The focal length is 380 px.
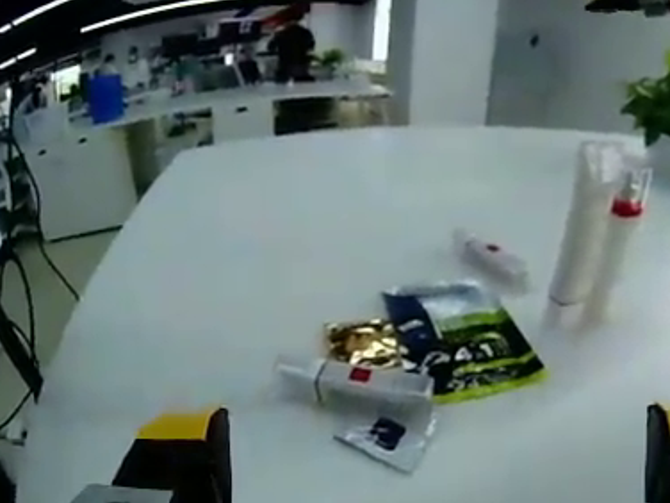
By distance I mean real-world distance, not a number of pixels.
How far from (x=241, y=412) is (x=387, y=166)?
24.84 inches

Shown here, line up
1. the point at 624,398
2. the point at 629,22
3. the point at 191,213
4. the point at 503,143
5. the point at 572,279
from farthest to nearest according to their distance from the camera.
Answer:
1. the point at 629,22
2. the point at 503,143
3. the point at 191,213
4. the point at 572,279
5. the point at 624,398

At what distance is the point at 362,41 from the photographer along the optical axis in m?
5.10

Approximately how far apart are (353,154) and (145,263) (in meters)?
0.57

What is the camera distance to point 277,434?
0.833 ft

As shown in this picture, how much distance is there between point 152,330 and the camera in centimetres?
36.3

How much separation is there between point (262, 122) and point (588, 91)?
2.37 m

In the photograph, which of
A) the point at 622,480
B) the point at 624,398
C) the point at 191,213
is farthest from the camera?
the point at 191,213

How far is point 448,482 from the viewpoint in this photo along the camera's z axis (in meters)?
0.20

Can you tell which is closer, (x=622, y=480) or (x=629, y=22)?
(x=622, y=480)

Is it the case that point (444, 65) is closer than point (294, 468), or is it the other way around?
point (294, 468)

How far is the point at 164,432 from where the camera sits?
0.09m

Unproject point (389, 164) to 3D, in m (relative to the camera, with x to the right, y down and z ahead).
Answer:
(0.115, -0.188, 0.801)

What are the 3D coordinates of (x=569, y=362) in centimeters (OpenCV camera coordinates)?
(20.2, 10.1, 27.5)

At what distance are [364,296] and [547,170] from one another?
63.8 centimetres

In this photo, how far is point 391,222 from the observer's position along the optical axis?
545mm

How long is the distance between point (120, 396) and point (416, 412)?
0.854 feet

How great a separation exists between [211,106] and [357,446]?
2376 mm

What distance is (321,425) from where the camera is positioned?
0.850ft

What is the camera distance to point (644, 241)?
44.9cm

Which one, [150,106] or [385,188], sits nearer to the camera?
[385,188]

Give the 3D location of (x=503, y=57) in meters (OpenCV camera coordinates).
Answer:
(1.520, -1.889, 3.014)

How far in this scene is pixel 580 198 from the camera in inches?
9.91
